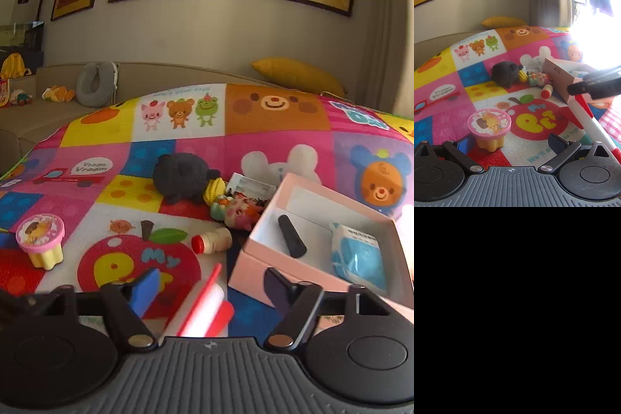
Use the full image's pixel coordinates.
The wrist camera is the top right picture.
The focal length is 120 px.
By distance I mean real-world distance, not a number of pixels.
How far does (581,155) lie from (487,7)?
1.370 meters

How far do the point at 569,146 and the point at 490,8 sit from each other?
4.444 ft

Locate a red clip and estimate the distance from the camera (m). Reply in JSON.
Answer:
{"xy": [584, 105], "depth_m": 0.197}

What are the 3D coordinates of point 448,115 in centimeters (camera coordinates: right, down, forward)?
(-14.1, 2.4, 21.5)

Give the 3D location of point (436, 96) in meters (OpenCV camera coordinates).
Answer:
(-0.246, -0.023, 0.300)

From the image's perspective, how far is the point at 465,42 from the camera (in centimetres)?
38.6

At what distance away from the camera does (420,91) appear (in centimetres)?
30.1

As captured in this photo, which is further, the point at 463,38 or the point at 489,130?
the point at 463,38

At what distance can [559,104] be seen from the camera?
0.272 metres

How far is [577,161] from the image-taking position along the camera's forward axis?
0.064 m

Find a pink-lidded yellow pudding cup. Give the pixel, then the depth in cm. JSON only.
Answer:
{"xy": [489, 130], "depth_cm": 13.3}

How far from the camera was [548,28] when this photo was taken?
479 mm

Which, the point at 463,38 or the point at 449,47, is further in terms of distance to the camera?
the point at 463,38

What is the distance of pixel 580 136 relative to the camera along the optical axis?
0.188m

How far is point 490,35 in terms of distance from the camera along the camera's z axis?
0.407 metres

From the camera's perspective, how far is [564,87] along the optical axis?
0.284m

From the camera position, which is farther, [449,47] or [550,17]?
[550,17]

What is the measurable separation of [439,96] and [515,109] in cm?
23.3

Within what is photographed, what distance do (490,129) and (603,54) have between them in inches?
29.27
